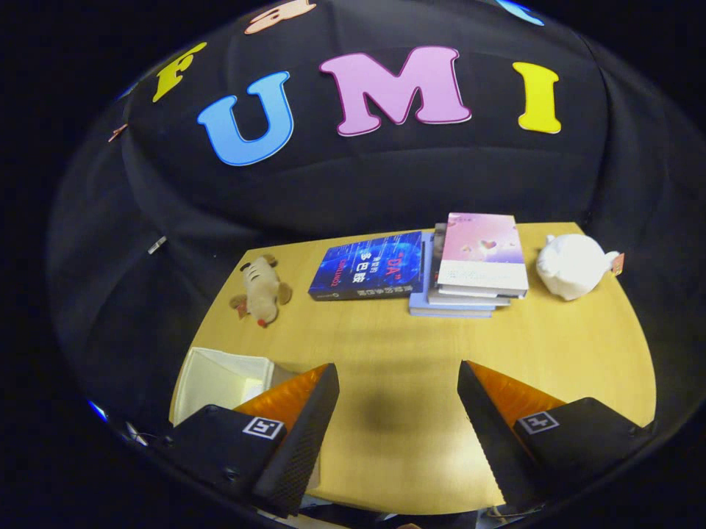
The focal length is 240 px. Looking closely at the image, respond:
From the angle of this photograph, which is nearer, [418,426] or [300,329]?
[418,426]

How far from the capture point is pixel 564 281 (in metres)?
0.316

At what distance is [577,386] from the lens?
21.6 cm

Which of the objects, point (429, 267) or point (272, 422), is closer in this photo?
point (272, 422)

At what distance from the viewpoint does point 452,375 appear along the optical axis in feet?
1.116

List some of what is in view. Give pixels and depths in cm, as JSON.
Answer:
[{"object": "wooden table", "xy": [400, 345], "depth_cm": 42.4}]

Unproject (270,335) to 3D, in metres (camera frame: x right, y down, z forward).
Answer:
(-0.211, 0.195, 0.550)

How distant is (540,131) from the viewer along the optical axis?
1.399 ft

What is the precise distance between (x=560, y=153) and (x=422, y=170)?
0.460m

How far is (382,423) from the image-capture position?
31.4 cm

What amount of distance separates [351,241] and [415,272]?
1.127ft

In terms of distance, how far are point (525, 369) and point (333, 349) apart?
37.0cm

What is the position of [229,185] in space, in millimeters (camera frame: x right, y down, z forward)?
(-471, -332, 771)

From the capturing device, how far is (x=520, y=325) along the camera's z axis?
1.179ft

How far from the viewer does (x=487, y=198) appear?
63.9 centimetres

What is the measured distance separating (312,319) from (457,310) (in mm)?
326

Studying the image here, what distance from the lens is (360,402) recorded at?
0.358 metres

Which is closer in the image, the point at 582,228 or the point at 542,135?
the point at 542,135
